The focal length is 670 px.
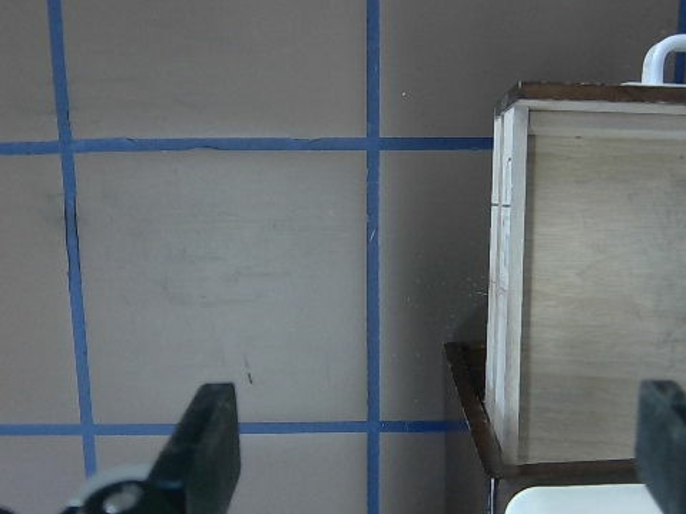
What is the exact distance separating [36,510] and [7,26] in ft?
1.305

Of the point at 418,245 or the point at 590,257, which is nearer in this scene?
the point at 590,257

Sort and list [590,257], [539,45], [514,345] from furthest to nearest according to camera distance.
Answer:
[539,45] > [590,257] > [514,345]

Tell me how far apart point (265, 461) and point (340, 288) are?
6.41 inches

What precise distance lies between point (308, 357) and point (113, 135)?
0.767ft

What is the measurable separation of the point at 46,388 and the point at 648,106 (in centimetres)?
50.3

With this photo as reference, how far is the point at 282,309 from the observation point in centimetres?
55.1

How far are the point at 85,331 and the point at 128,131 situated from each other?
16.7cm

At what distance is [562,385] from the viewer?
0.421 metres

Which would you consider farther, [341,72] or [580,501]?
[341,72]

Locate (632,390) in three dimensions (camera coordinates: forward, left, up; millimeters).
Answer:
(419, -184, -85)

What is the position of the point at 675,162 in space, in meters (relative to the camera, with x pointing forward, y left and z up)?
(0.408, -0.210, 0.059)

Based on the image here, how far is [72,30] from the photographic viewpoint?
1.691 feet

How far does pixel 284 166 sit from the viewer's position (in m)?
0.528

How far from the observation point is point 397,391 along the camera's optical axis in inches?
22.08

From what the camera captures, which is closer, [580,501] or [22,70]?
[580,501]

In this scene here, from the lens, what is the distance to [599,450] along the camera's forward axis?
0.424 meters

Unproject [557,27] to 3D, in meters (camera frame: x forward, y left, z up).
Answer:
(0.498, -0.165, 0.176)

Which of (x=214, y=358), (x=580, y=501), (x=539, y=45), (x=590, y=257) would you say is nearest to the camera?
(x=580, y=501)

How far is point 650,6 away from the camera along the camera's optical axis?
0.491 meters

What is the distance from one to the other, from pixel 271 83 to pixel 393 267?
0.173 meters

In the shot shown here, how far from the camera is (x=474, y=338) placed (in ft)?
1.800

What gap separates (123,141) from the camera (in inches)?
20.88
